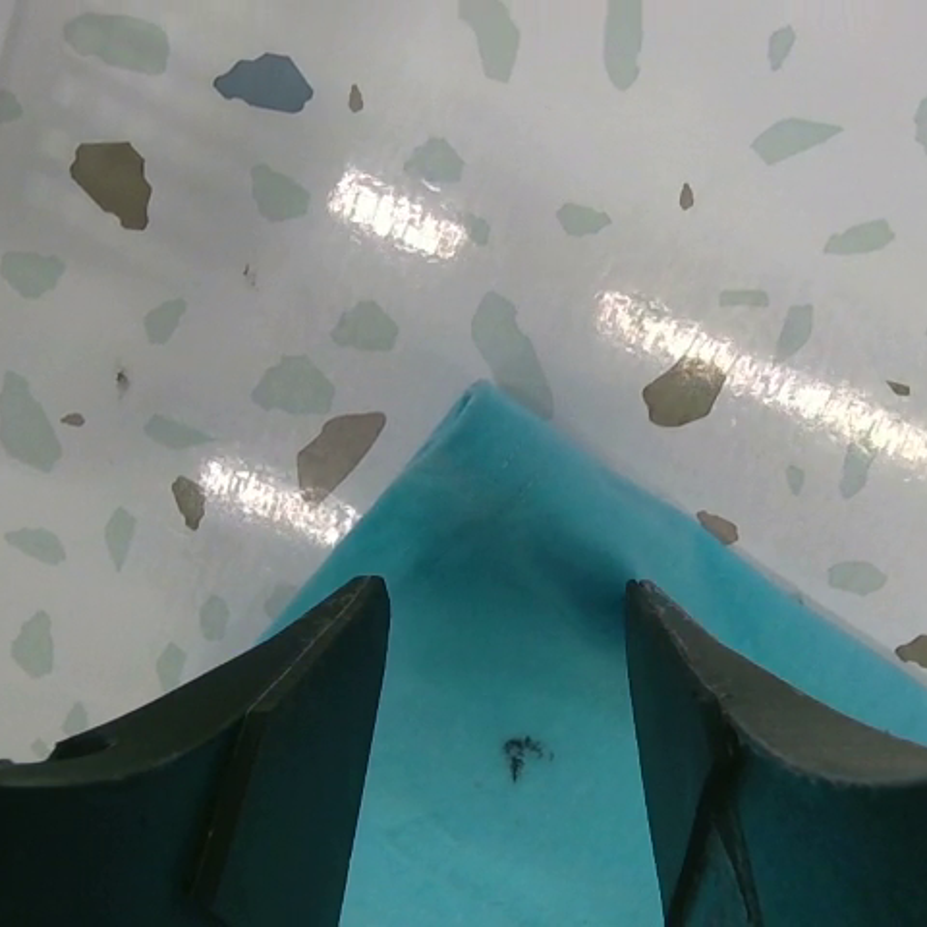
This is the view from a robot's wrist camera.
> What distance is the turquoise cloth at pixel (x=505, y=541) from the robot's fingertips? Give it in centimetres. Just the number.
2.5
